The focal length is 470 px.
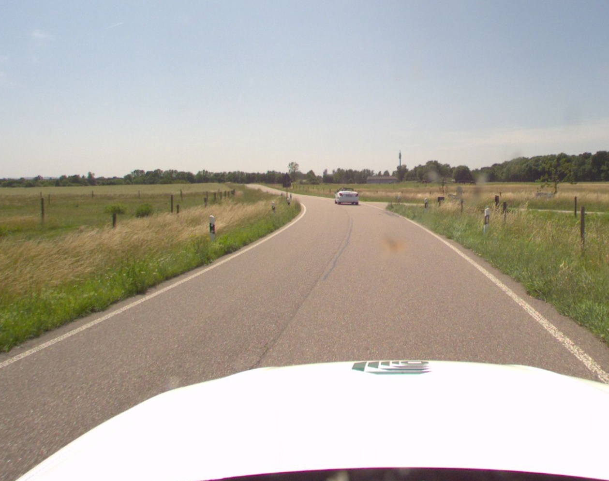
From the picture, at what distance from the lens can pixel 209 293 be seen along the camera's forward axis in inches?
324

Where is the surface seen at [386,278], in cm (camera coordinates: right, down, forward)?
(148, 66, 826)

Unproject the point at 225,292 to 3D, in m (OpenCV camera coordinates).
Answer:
(-1.22, 0.81, 8.20)

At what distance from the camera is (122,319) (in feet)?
22.9

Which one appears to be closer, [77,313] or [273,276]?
[77,313]

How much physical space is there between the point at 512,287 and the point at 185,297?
5159 millimetres

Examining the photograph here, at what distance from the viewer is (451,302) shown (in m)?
6.27

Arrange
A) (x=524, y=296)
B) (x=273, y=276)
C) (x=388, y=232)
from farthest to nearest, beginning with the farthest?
(x=388, y=232) > (x=273, y=276) > (x=524, y=296)

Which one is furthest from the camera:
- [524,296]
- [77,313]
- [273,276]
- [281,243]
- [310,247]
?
[281,243]

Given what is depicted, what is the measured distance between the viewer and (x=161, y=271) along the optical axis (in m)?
9.45

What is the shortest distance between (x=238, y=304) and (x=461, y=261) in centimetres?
498

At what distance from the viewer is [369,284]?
25.5ft

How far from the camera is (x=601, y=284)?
19.8ft

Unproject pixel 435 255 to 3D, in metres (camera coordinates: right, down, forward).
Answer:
(3.12, 0.35, 10.86)

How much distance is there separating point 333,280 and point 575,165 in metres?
32.4

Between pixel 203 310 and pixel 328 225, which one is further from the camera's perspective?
pixel 328 225

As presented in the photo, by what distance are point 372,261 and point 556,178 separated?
3170 cm

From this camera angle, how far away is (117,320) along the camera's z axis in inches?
273

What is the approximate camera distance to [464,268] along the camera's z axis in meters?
8.83

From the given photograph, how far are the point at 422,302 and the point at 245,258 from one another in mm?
6585

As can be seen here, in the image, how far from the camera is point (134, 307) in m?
7.68

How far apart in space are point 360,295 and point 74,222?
35850mm

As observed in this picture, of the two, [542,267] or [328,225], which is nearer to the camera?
[542,267]
